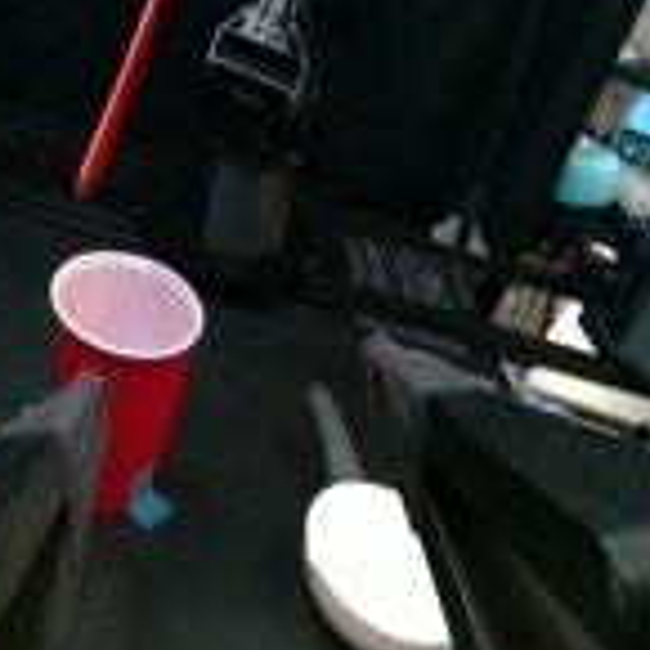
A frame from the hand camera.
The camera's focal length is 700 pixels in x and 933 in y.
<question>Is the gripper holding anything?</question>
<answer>Nothing clearly held between its fingers</answer>
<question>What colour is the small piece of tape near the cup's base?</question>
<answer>Blue</answer>
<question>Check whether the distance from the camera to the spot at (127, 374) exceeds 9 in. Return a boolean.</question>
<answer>true</answer>
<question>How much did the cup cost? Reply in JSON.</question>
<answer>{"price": null, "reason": "can't tell from the photo"}</answer>
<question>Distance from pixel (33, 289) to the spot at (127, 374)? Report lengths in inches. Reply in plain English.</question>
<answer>Looks like 10.3 in.</answer>
